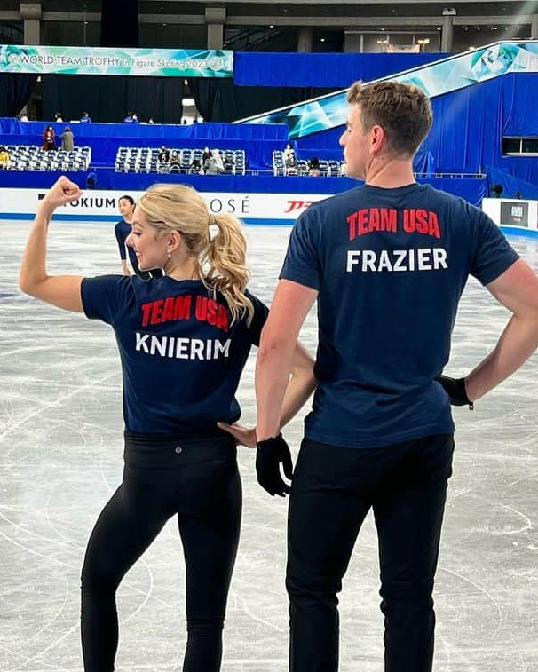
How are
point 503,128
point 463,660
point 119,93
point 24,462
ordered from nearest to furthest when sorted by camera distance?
point 463,660, point 24,462, point 503,128, point 119,93

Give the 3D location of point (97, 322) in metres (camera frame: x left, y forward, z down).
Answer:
(1.82, 11.97, -0.14)

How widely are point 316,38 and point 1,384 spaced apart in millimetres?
45481

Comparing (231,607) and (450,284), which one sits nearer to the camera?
(450,284)

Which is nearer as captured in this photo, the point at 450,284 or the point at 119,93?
the point at 450,284

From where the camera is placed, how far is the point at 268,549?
5.24 meters

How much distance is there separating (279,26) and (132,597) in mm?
47273

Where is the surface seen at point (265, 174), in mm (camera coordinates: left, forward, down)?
(93, 32110, -4572)

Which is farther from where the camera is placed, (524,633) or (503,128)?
(503,128)

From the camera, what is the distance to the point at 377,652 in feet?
13.5

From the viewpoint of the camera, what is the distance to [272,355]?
112 inches

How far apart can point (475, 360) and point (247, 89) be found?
122ft

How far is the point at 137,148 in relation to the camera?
3609 cm

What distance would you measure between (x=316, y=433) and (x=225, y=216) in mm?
652

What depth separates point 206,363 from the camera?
9.83 ft

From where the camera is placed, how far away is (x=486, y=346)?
1111cm

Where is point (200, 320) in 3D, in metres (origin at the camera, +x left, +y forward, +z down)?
(0.18, 2.98, -0.04)

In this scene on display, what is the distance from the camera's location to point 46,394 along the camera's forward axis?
836cm

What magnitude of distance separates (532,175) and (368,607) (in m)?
35.1

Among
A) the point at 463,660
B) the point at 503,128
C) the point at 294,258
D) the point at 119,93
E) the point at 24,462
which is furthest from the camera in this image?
the point at 119,93

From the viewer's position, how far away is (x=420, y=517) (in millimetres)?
2920

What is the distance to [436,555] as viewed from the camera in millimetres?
2933

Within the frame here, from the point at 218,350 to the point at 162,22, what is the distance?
48.0 metres
